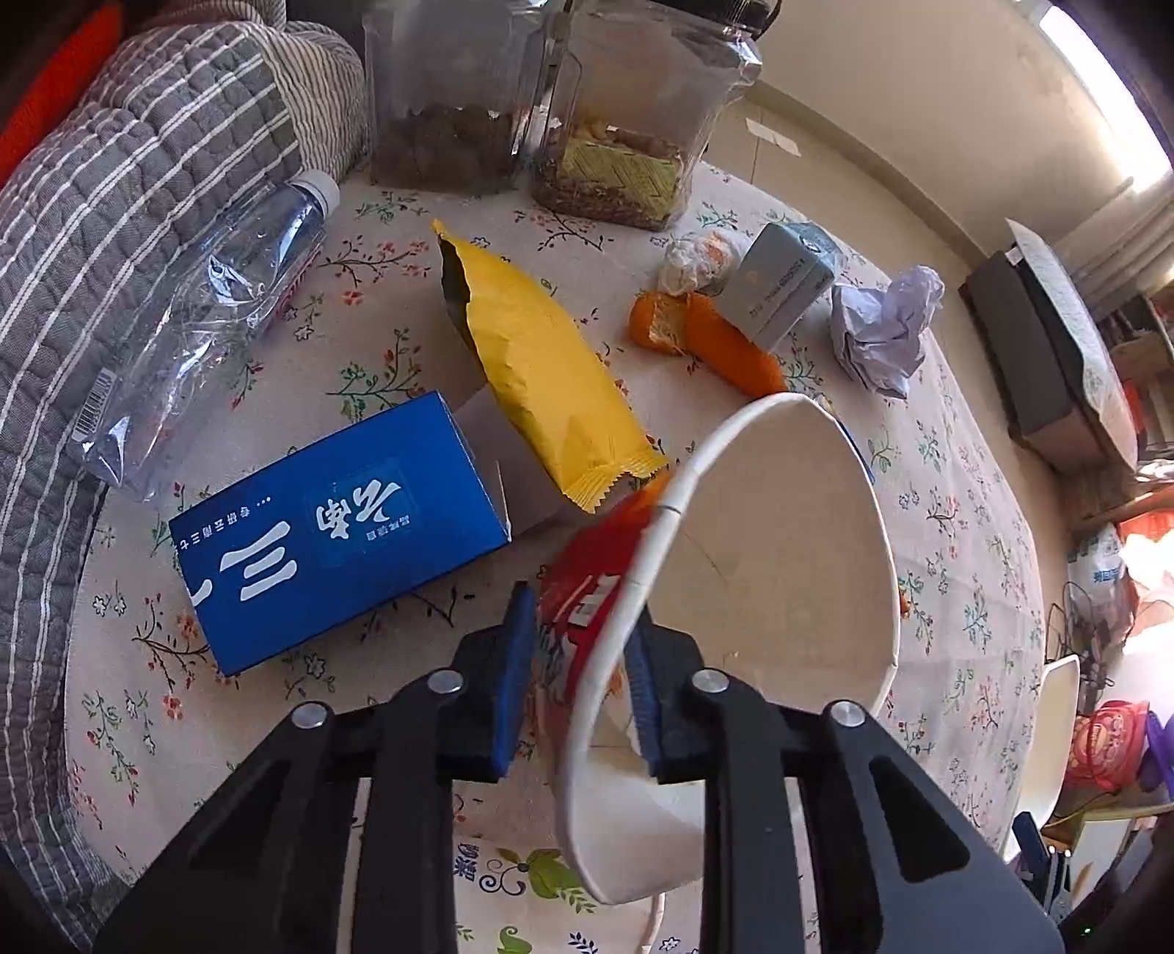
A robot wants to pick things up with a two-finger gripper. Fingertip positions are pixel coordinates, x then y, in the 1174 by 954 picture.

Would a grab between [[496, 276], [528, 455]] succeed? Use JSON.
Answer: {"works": false, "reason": "finger_hits_object"}

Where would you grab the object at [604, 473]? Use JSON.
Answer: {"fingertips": [[446, 420], [586, 321]]}

